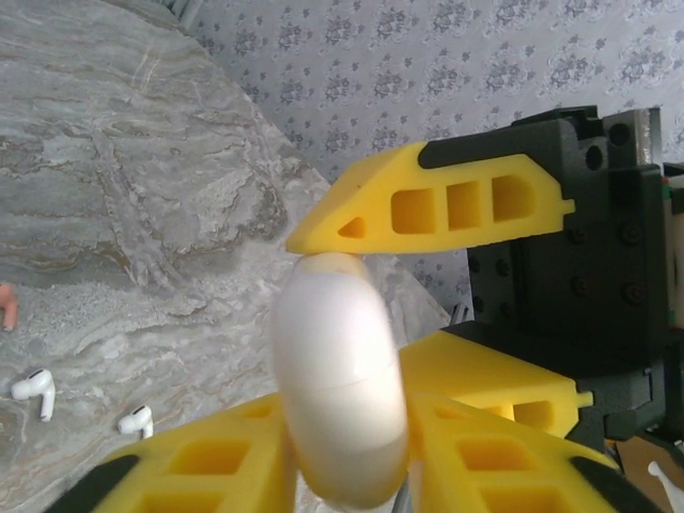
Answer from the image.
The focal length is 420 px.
Depth to the white rounded plastic charging case near (340, 385), please. (Unit: cm) Digits only. -> 6.4
Tell me the distance between the camera and pixel (656, 267). (Unit: cm) Digits only. -> 10.6
distance camera pixel (493, 259)
(Unit: cm) Digits only. -> 15.1
How far away does pixel (421, 33) sit from the point where this was shot? (Unit: cm) Digits only. -> 62.4
If I'm looking through this camera, how far away is pixel (255, 304)? (Unit: cm) Digits only. -> 44.3
Which one is farther, camera-wise: pixel (498, 325) or pixel (55, 79)? -> pixel (55, 79)
For this image, determine the depth of pixel (596, 366). (Unit: cm) Digits only. -> 11.2
